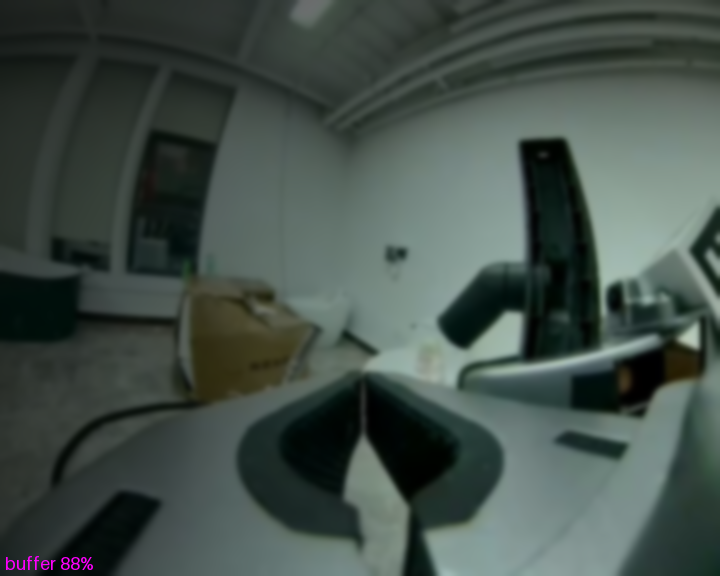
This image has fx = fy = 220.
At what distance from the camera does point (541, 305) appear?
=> Close to 0.1 m.
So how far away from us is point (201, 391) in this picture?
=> 1.1 m or so.
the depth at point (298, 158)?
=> Approximately 2.1 m.
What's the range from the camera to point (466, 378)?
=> Roughly 0.1 m.
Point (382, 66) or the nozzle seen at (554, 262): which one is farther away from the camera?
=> That's point (382, 66).
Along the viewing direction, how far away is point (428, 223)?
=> 1.7 m, roughly.
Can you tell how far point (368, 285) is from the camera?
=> Somewhere near 2.2 m.
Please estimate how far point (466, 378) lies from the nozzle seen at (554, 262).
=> Roughly 0.1 m.
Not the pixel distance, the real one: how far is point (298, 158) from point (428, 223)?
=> Approximately 1.6 m.
